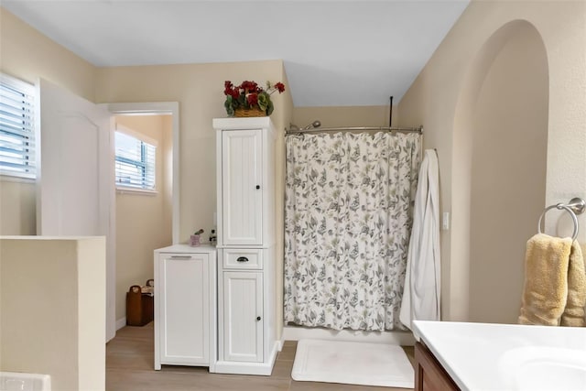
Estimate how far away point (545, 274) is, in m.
0.974
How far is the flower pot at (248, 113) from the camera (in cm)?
212.5
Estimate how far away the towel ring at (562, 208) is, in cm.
97.0
